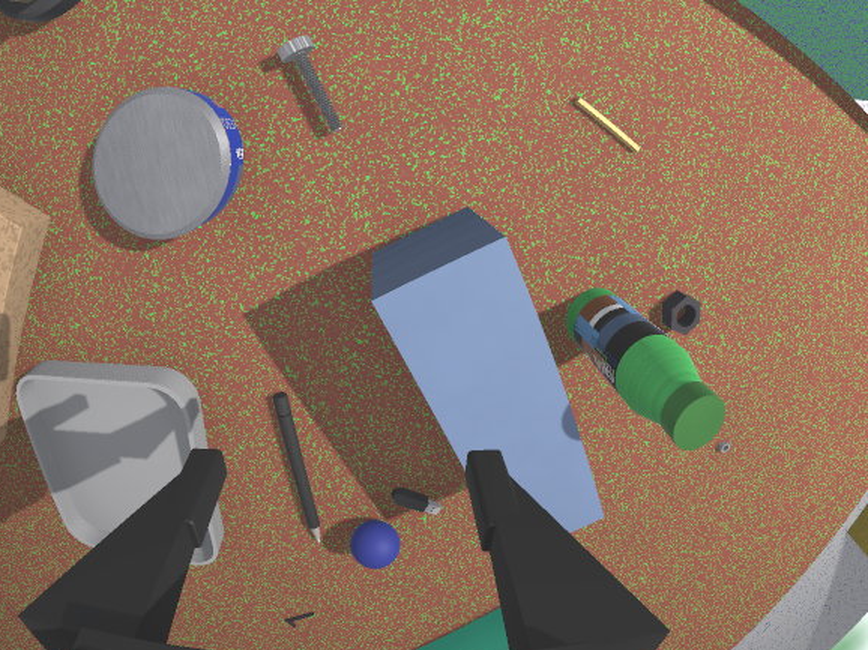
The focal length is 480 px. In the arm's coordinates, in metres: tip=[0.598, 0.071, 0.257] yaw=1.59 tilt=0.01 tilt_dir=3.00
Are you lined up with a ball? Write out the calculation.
Ball: pixel (374, 544)
Where the gripper would land: (359, 289)
Offset right in the picture ≈ 0.007 m
Offset up in the picture ≈ -0.186 m
Picture right, in the arm's axes = (cos(yaw), sin(yaw)) = (cos(1.59), sin(1.59)) = (-0.019, 1.000)
Picture up, in the arm's axes = (-sin(yaw), cos(yaw)) = (-1.000, -0.019)
Move = offset right * picture right + offset up * picture up = 0.007 * (-0.019, 1.000) + (-0.186) * (-1.000, -0.019) = (0.186, 0.011) m
Target = tip + move = (0.598, 0.071) + (0.186, 0.011) = (0.784, 0.082) m
Length of the move = sqrt(0.186^2 + 0.011^2) = 0.186 m
Lined up (within 0.02 m)? 0.186 >= 0.02, so no
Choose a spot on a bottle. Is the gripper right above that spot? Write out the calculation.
Bottle: pixel (646, 368)
Where the gripper would land: (359, 289)
Offset right in the picture ≈ 0.141 m
Offset up in the picture ≈ -0.007 m
Picture right, in the arm's axes = (cos(yaw), sin(yaw)) = (cos(1.59), sin(1.59)) = (-0.019, 1.000)
Picture up, in the arm's axes = (-sin(yaw), cos(yaw)) = (-1.000, -0.019)
Move = offset right * picture right + offset up * picture up = 0.141 * (-0.019, 1.000) + (-0.007) * (-1.000, -0.019) = (0.004, 0.141) m
Target = tip + move = (0.598, 0.071) + (0.004, 0.141) = (0.602, 0.212) m
Length of the move = sqrt(0.004^2 + 0.141^2) = 0.141 m
Lined up (within 0.02 m)? 0.141 >= 0.02, so no
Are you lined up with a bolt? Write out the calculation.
Bolt: pixel (310, 77)
Where the gripper would land: (359, 289)
Offset right in the picture ≈ -0.025 m
Offset up in the picture ≈ 0.125 m
Picture right, in the arm's axes = (cos(yaw), sin(yaw)) = (cos(1.59), sin(1.59)) = (-0.019, 1.000)
Picture up, in the arm's axes = (-sin(yaw), cos(yaw)) = (-1.000, -0.019)
Move = offset right * picture right + offset up * picture up = -0.025 * (-0.019, 1.000) + 0.125 * (-1.000, -0.019) = (-0.125, -0.027) m
Target = tip + move = (0.598, 0.071) + (-0.125, -0.027) = (0.473, 0.044) m
Length of the move = sqrt((-0.125)^2 + (-0.027)^2) = 0.128 m
Lined up (within 0.02 m)? 0.128 >= 0.02, so no
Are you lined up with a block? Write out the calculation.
Block: pixel (484, 358)
Where the gripper would land: (359, 289)
Offset right in the picture ≈ 0.059 m
Offset up in the picture ≈ -0.004 m
Picture right, in the arm's axes = (cos(yaw), sin(yaw)) = (cos(1.59), sin(1.59)) = (-0.019, 1.000)
Picture up, in the arm's axes = (-sin(yaw), cos(yaw)) = (-1.000, -0.019)
Move = offset right * picture right + offset up * picture up = 0.059 * (-0.019, 1.000) + (-0.004) * (-1.000, -0.019) = (0.003, 0.059) m
Target = tip + move = (0.598, 0.071) + (0.003, 0.059) = (0.601, 0.130) m
Length of the move = sqrt(0.003^2 + 0.059^2) = 0.059 m
Lined up (within 0.02 m)? 0.059 >= 0.02, so no
